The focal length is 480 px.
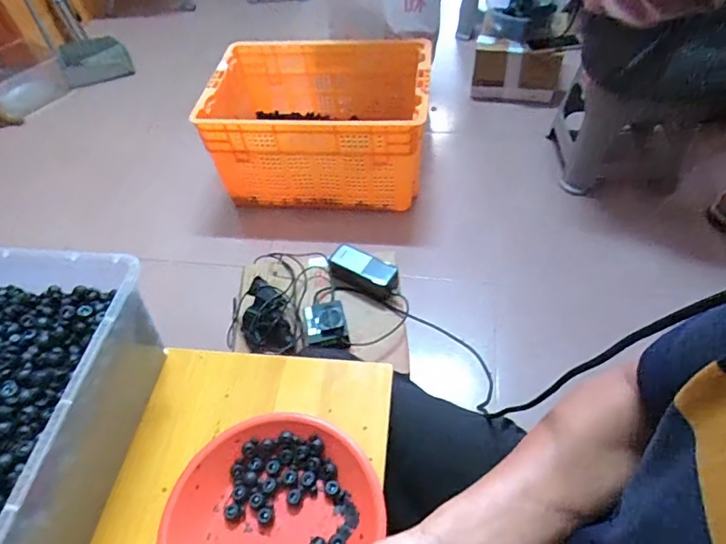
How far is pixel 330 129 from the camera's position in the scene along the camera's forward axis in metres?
1.17

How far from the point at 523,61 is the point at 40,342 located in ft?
5.43

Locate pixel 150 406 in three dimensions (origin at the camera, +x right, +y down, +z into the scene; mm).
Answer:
(-234, 148, 529)

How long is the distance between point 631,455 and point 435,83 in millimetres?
1838

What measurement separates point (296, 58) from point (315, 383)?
1249mm

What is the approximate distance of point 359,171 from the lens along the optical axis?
4.128 feet

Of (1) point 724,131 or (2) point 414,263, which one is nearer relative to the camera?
(2) point 414,263

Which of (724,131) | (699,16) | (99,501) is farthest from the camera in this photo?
(724,131)

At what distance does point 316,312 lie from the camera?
0.84m

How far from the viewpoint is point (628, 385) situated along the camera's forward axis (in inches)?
15.01

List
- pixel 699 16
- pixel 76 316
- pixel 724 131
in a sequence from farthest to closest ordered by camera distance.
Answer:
pixel 724 131, pixel 699 16, pixel 76 316

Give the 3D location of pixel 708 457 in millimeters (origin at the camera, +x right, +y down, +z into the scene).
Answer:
(174, 93, 242)

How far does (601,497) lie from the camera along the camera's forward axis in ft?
1.16

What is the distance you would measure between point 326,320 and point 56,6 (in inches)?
93.34

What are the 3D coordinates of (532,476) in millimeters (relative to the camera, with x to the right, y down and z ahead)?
(130, 157, 368)

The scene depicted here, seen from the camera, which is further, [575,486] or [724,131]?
[724,131]

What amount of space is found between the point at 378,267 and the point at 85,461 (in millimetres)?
569

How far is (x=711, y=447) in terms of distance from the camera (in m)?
0.24

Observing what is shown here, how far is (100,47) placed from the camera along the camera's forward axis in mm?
2142

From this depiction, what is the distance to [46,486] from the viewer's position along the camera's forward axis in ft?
1.26

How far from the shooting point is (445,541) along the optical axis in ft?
1.10

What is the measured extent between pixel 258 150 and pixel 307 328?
2.012 ft

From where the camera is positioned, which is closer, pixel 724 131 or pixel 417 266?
pixel 417 266
